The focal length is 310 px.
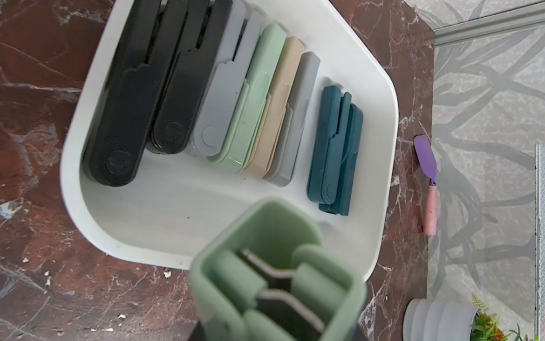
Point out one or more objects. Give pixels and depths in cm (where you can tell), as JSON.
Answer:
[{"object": "mint green pruning pliers", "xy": [277, 307]}, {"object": "white storage box", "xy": [379, 75], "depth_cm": 38.5}]

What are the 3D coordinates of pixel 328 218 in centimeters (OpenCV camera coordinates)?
(7.5, 5.8, 42.6)

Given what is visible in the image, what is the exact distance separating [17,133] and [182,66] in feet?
0.375

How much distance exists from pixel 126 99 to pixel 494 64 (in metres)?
0.776

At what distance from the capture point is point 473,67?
0.704 m

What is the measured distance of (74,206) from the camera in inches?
6.33

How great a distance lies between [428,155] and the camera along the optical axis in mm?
658

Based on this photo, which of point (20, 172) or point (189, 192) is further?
point (189, 192)

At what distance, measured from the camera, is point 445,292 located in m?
0.729

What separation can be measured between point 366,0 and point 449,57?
37.4 cm

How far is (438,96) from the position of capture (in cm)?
75.5

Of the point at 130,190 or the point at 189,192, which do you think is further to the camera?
the point at 189,192

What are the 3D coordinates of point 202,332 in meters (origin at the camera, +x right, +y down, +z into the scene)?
(-0.017, 0.036, 0.078)

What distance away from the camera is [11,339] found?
0.206 metres

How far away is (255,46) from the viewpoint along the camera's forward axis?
0.974 ft

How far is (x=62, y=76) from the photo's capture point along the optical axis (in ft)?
0.703

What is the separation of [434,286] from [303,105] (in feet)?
2.044
